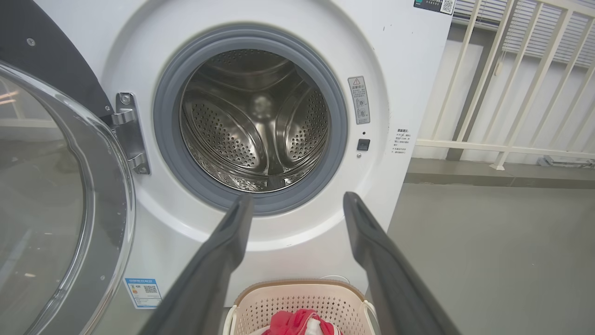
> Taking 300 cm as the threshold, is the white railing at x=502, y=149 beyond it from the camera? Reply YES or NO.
NO
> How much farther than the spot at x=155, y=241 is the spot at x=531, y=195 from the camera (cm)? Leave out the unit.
82.5
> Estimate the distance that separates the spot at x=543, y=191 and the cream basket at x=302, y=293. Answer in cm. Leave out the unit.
171.1
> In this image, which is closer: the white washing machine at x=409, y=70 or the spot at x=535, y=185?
white washing machine at x=409, y=70
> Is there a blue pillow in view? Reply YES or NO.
NO
